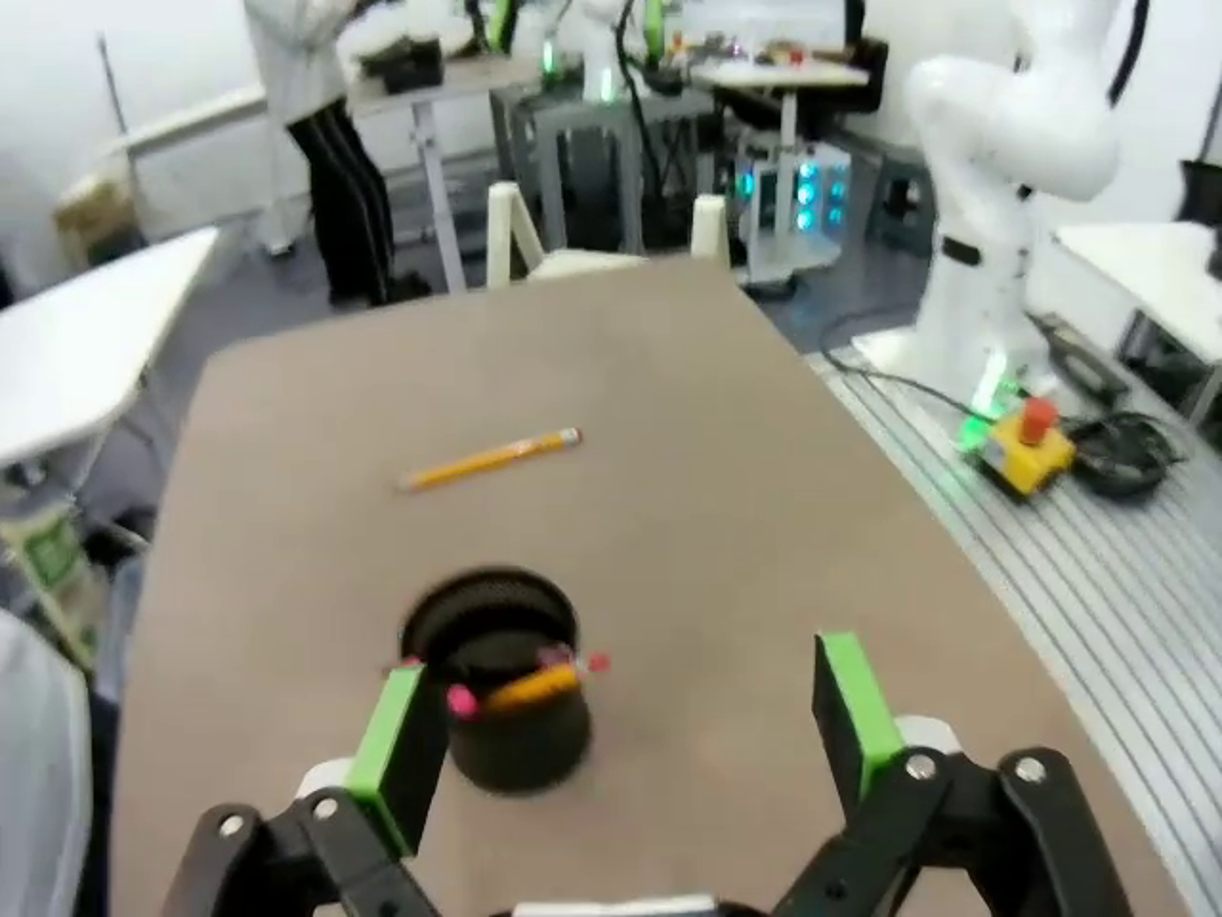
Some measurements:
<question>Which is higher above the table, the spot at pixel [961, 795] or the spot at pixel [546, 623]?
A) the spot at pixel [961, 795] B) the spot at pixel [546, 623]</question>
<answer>A</answer>
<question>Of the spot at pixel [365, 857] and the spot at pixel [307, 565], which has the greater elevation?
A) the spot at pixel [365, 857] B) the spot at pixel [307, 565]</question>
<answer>A</answer>
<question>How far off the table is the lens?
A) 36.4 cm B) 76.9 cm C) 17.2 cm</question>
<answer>A</answer>
